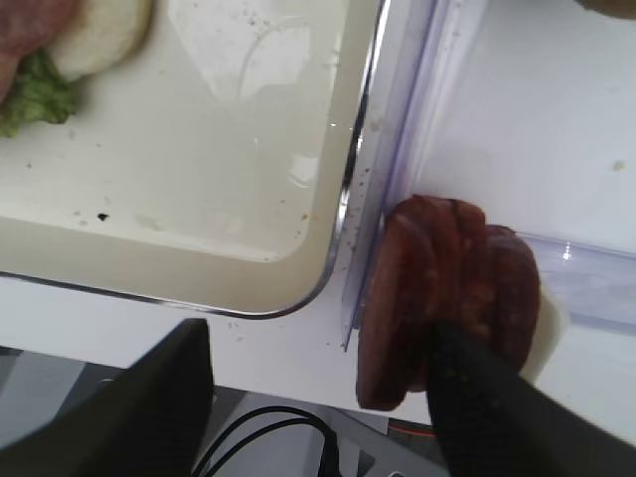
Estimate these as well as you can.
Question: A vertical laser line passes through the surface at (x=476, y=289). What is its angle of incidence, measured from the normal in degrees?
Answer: Approximately 42 deg.

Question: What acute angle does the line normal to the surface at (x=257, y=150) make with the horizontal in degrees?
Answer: Approximately 90 deg.

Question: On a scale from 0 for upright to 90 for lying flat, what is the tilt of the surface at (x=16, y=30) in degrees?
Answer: Approximately 70 deg.

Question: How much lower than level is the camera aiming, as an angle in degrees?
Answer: Approximately 63 deg.

